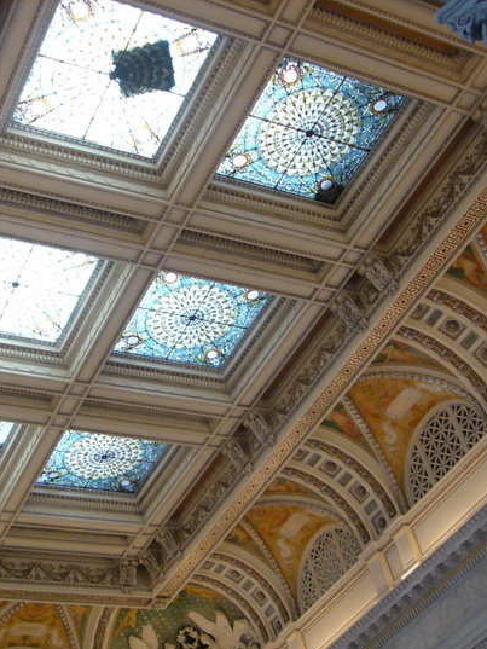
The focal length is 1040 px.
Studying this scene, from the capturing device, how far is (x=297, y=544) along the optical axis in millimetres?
15389

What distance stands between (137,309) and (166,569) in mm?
5057

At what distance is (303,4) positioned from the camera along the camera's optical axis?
875 cm

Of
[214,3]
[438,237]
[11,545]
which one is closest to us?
[214,3]

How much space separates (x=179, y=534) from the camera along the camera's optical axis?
1481cm

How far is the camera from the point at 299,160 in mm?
10615

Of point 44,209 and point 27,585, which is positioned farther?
point 27,585

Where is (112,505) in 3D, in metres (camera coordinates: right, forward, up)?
(-1.83, 14.41, -2.55)

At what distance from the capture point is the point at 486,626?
38.0ft

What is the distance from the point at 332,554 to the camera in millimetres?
14746

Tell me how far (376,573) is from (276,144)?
240 inches

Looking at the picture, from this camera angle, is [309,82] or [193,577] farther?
[193,577]

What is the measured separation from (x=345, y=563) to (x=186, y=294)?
5.05 metres

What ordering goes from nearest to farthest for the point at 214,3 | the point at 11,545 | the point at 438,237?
1. the point at 214,3
2. the point at 438,237
3. the point at 11,545

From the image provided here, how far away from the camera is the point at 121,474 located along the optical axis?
14238mm

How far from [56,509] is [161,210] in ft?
18.0

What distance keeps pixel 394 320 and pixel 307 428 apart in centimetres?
201

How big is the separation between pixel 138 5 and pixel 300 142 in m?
2.52

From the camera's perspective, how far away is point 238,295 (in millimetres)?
11912

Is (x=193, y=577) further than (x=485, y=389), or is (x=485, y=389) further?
(x=193, y=577)

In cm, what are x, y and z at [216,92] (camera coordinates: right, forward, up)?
(-25, 958, 212)

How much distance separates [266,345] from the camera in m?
12.5

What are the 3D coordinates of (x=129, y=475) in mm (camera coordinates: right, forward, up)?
(-1580, 14307, -2102)
